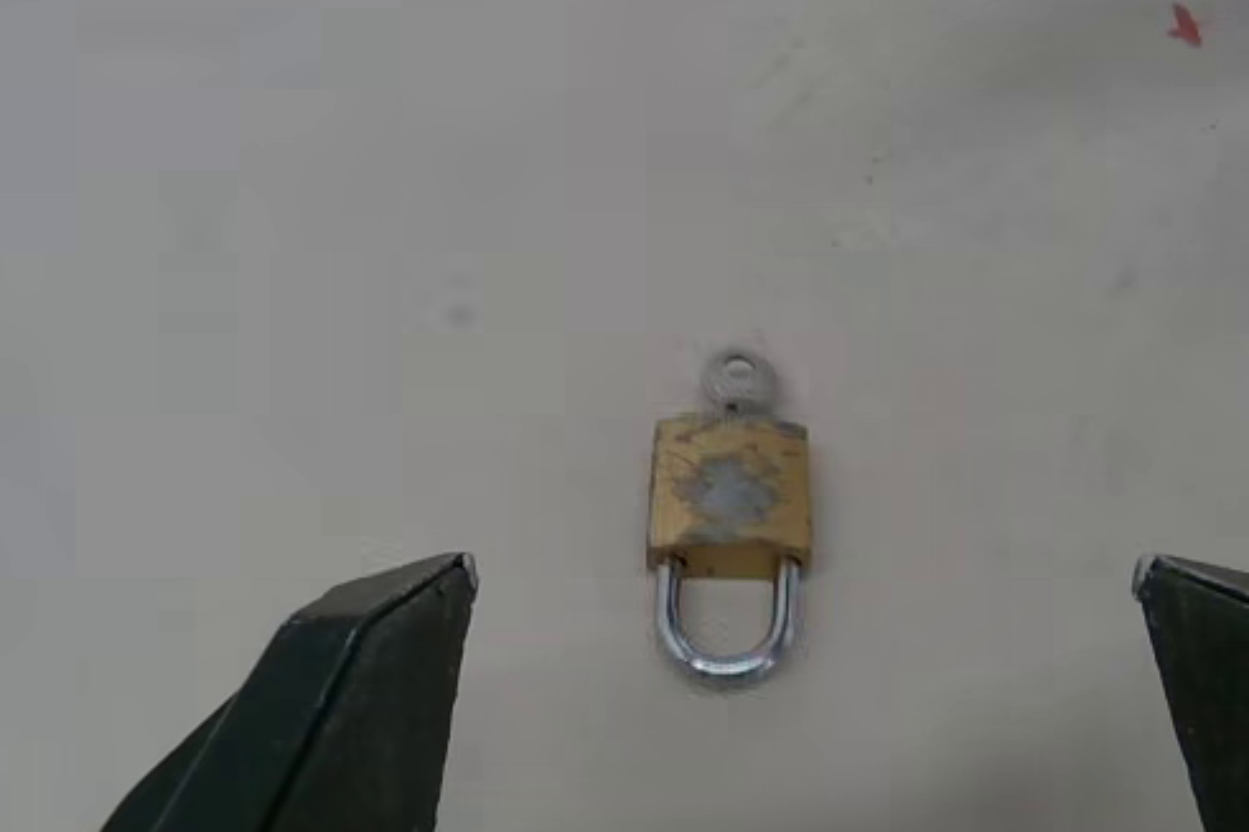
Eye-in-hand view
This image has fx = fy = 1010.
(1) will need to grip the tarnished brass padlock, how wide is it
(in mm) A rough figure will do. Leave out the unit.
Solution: 23
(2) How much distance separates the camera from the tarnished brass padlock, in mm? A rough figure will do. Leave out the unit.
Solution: 145
